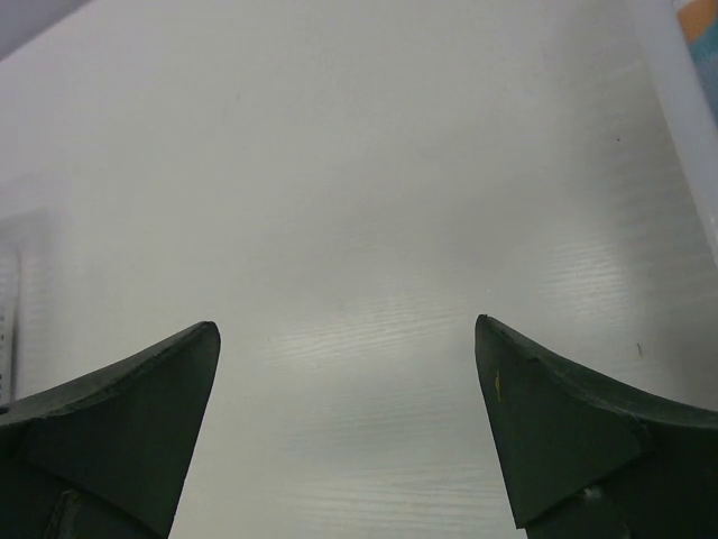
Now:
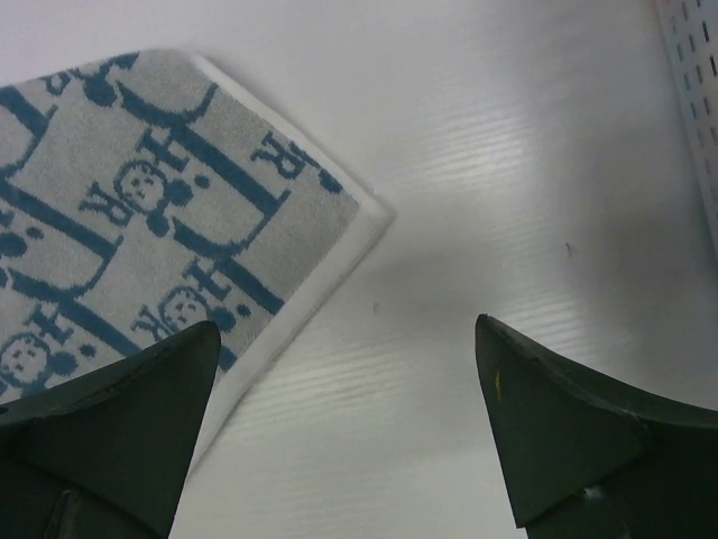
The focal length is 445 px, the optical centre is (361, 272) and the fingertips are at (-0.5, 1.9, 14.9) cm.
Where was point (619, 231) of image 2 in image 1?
[682, 337]
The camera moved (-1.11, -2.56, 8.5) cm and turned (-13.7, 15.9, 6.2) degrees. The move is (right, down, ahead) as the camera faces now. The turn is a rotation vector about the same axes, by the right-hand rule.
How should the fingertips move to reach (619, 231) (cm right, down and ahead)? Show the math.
Same point in image 1: (682, 337)
Lens distortion: small
With the camera's turn undone = (682, 337) rotated by (13.7, -15.9, -6.2) degrees = (521, 204)
Parallax in x = 521 − 619 = -98 px
Pixels from centre = 521 − 361 = 160 px
Depth = (focal length × move right − pixels from centre × move ahead) / parallax = (445 × (-1.11) − 160 × 8.5) / (-98) = (-493.95 − 1360) / (-98) = -1853.95 / (-98) = 18.9 cm
Right of the camera ≈ 11.1 cm
Down from the camera ≈ -1.8 cm
Offset = (right, down, depth) − fingertips = (11.1, -1.8, 18.9) − (-0.5, 1.9, 14.9) = (11.6, -3.7, 4.0) cm
Would the fingertips close on that exact spot? no
